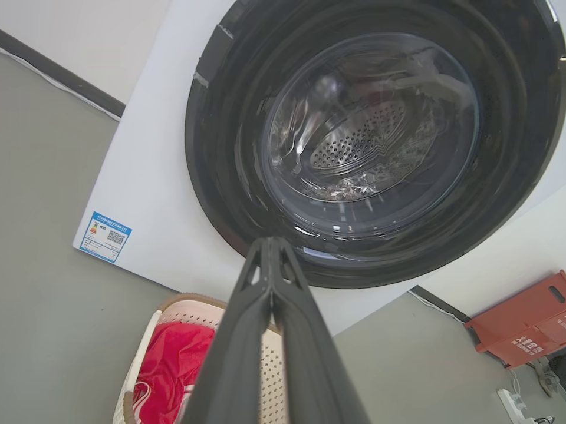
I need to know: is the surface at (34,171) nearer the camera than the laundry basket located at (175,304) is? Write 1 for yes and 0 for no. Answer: 0
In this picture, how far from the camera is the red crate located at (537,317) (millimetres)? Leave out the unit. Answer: 1089
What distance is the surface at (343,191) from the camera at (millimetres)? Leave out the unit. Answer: 482
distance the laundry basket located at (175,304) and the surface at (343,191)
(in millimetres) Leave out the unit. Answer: 324
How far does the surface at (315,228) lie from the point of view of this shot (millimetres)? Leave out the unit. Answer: 476
